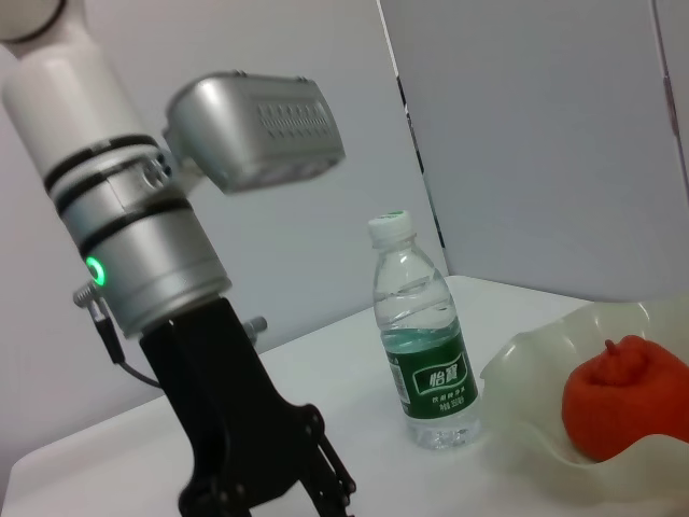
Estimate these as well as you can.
Find the bottle. Give the pixel, then the depth in millimetres. (424,357), 470 millimetres
What's the range from the camera to the point at (648,172)? 575 millimetres.
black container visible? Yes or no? No.
